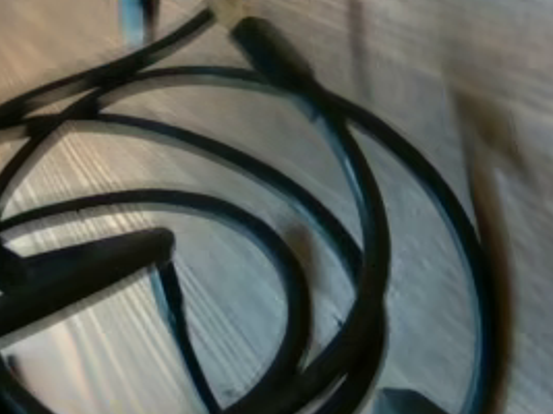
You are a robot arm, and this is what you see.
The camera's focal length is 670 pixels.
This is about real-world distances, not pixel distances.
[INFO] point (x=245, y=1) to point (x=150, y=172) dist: 103mm.
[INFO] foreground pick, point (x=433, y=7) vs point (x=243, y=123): Point (x=433, y=7).
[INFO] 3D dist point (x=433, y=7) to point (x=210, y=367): 169mm.
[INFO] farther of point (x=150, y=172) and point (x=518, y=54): Point (x=150, y=172).
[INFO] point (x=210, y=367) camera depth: 279mm.
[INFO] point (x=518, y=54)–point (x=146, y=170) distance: 192mm.
